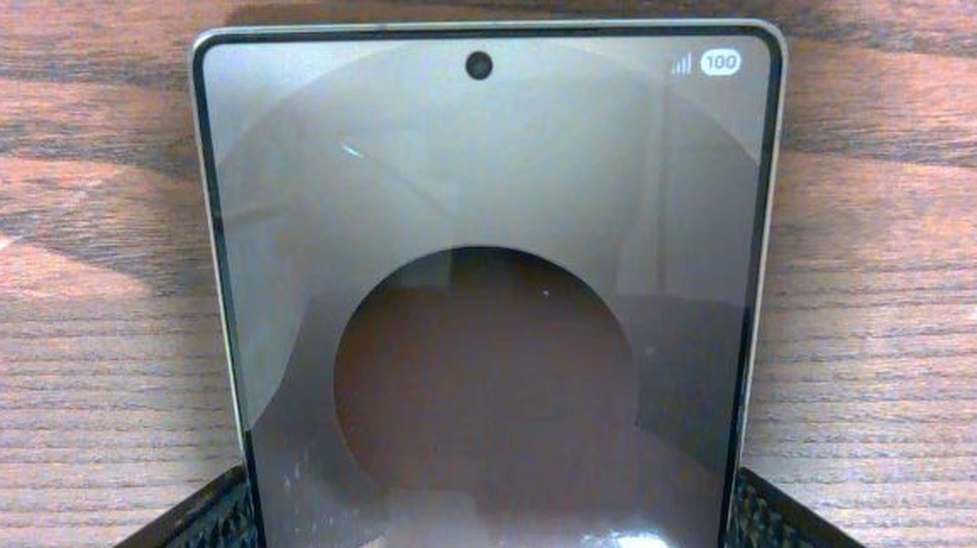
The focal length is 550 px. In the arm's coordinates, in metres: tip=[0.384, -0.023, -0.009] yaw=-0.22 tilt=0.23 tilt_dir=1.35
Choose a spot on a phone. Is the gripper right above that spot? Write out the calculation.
Phone: pixel (486, 183)
Spot straight below the gripper: (495, 500)
Offset right in the picture ≈ -0.002 m
Offset up in the picture ≈ 0.054 m
Picture right, in the arm's axes = (cos(yaw), sin(yaw)) = (cos(-0.22), sin(-0.22)) = (0.976, -0.218)
Picture up, in the arm's axes = (-sin(yaw), cos(yaw)) = (0.218, 0.976)
Move = offset right × picture right + offset up × picture up = -0.002 × (0.976, -0.218) + 0.054 × (0.218, 0.976) = (0.010, 0.053) m
Goal = tip + move = (0.384, -0.023) + (0.010, 0.053) = (0.394, 0.030) m
Distance to move = √(0.010² + 0.053²) = 0.054 m
Lined up (within 0.02 m)? 0.054 ≥ 0.02, so no
